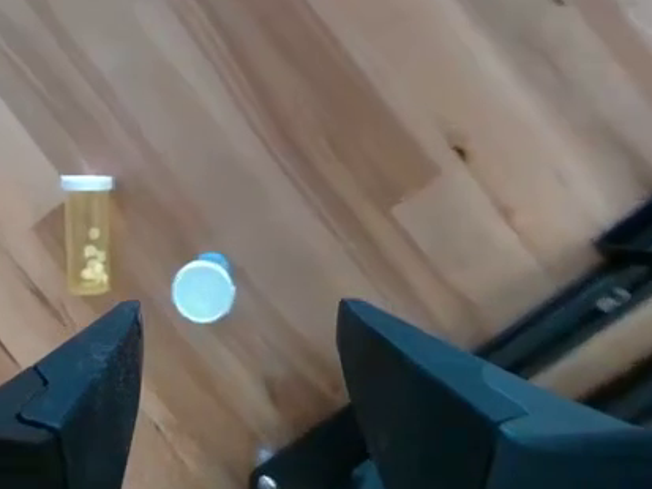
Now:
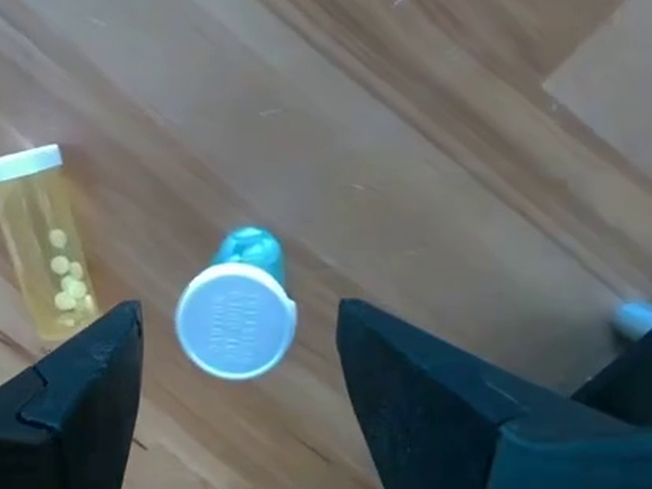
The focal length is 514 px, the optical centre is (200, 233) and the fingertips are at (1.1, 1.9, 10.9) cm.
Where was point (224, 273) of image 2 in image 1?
[201, 265]
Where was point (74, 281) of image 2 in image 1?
[98, 263]
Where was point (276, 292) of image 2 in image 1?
[227, 280]
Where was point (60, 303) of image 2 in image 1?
[84, 275]
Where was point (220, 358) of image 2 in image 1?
[192, 310]
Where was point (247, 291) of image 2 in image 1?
[212, 277]
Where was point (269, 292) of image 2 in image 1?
[223, 279]
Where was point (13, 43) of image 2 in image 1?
[98, 108]
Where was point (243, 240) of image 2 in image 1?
[211, 257]
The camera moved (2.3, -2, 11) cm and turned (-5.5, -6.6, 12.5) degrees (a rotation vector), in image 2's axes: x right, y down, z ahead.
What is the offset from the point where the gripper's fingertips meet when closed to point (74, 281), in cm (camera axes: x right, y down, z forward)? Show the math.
In image 1: (98, 263)
Lens distortion: small
Corrected for the turn = (98, 263) rotated by (5.5, 6.6, -12.5) degrees = (162, 228)
Disparity in x = 162 - 74 = 88 px
Pixels from centre = 162 - 200 = -38 px
Depth = (focal length * move right - pixels from centre * move ahead) / disparity = (514 * 2.3 - (-38) * 11) / 88 = (1182.2 - (-418)) / 88 = 1600.2 / 88 = 18.2 cm
Right of the camera = (x - centre x) * depth / focal length = (74 - 200) * 18.2 / 514 = -4.5 cm
Down from the camera = (y - centre y) * depth / focal length = (281 - 233) * 18.2 / 514 = 1.7 cm
From the fingertips = (right, down, depth) - fingertips = (-4.5, 1.7, 18.2) - (1.1, 1.9, 10.9) = (-5.6, -0.2, 7.3) cm
Between the fingers? no
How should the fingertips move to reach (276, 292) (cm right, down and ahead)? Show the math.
In image 1: (227, 280)
Lens distortion: small
Corrected for the turn = (227, 280) rotated by (5.5, 6.6, -12.5) degrees = (291, 218)
Disparity in y = 218 - 292 = -74 px
Pixels from centre = 218 - 233 = -15 px
Depth = (focal length * move down - pixels from centre * move ahead) / disparity = (514 * (-2) - (-15) * 11) / (-74) = (-1028 - (-165)) / (-74) = -863 / (-74) = 11.7 cm
Right of the camera = (x - centre x) * depth / focal length = (276 - 200) * 11.7 / 514 = 1.7 cm
Down from the camera = (y - centre y) * depth / focal length = (292 - 233) * 11.7 / 514 = 1.3 cm
From the fingertips = (right, down, depth) - fingertips = (1.7, 1.3, 11.7) - (1.1, 1.9, 10.9) = (0.6, -0.6, 0.8) cm
Between the fingers? maybe
